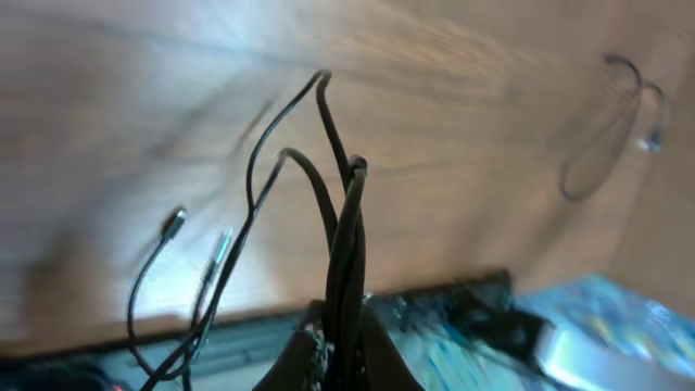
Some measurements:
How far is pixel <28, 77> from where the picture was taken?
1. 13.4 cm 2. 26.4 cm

2

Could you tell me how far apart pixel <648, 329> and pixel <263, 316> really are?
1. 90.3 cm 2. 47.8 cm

1

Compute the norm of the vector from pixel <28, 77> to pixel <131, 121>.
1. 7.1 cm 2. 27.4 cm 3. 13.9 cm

1

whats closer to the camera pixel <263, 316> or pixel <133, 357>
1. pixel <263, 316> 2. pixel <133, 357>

2

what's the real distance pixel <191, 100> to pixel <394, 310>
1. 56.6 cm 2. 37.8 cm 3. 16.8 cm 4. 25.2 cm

2

